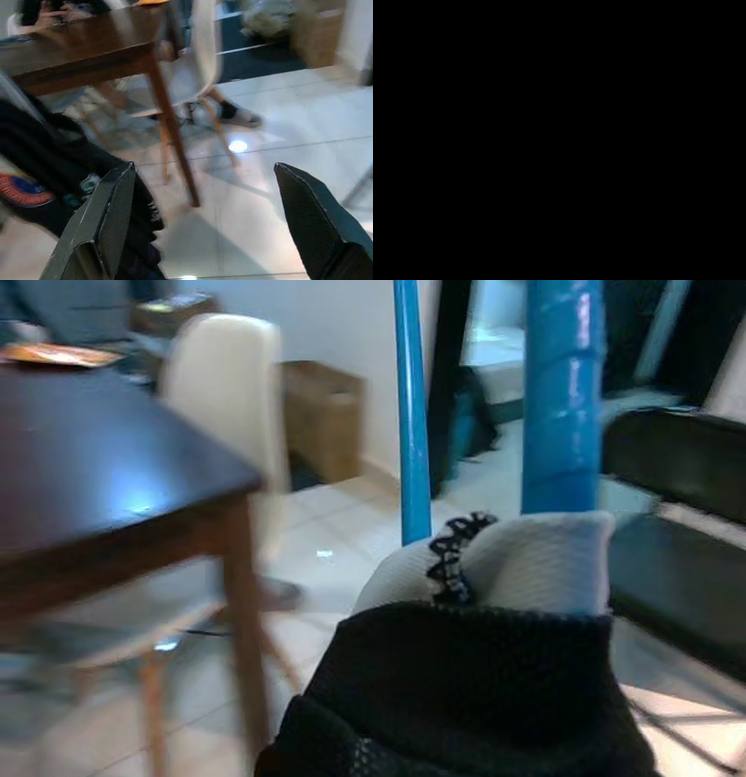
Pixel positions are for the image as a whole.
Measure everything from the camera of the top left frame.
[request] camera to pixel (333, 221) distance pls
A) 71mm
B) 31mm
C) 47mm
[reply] A
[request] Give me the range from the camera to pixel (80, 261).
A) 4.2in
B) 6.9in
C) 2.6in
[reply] C
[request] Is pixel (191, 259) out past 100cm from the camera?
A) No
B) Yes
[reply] A
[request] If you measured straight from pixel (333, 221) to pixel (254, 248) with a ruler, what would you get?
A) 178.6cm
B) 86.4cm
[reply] B
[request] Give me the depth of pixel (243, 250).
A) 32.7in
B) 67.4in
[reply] A
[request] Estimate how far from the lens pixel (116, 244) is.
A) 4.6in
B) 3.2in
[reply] B
